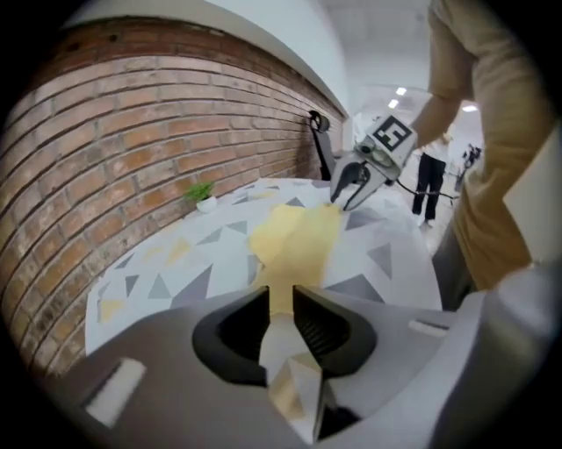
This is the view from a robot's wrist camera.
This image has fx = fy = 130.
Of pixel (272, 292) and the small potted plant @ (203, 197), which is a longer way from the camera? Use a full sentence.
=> Given pixel (272, 292) and the small potted plant @ (203, 197), the farther one from the lens is the small potted plant @ (203, 197).
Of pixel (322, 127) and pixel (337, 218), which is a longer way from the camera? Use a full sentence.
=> Given pixel (322, 127) and pixel (337, 218), the farther one from the lens is pixel (322, 127).
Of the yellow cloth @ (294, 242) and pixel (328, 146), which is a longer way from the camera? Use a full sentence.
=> Given the yellow cloth @ (294, 242) and pixel (328, 146), the farther one from the lens is pixel (328, 146).
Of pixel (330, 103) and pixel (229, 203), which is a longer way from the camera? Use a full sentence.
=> Given pixel (330, 103) and pixel (229, 203), the farther one from the lens is pixel (330, 103).
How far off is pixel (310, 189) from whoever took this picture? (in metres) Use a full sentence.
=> In camera coordinates, pixel (310, 189) has a depth of 0.439 meters.
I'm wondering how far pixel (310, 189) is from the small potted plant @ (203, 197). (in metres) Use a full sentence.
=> The real-world distance between the small potted plant @ (203, 197) and pixel (310, 189) is approximately 0.344 meters.
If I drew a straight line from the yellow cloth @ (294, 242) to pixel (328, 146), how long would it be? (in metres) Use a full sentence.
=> The segment joining the yellow cloth @ (294, 242) and pixel (328, 146) has a length of 1.115 meters.
